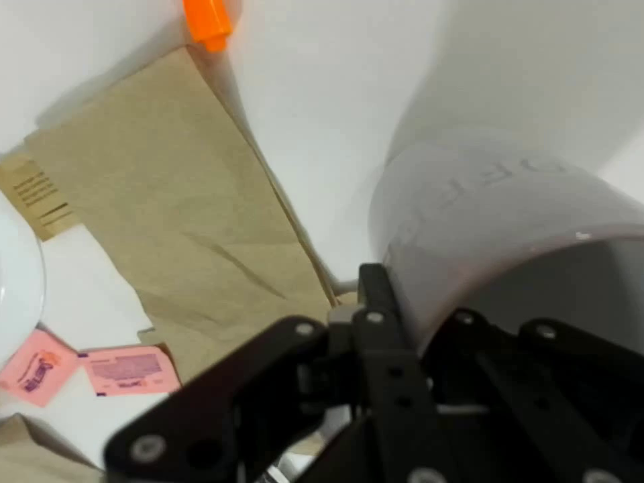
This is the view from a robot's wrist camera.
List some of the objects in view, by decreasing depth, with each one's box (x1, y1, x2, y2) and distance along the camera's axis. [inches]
- pink sweetener packet: [78, 345, 180, 396], 11.7 in
- crumpled brown paper: [25, 48, 331, 382], 9.4 in

